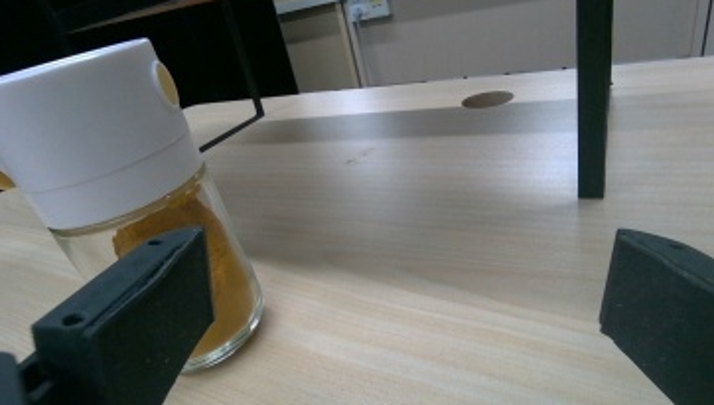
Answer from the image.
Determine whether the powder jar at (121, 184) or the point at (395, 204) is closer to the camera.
the powder jar at (121, 184)
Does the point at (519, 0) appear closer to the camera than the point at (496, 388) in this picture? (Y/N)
N
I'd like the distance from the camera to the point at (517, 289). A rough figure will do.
8 inches
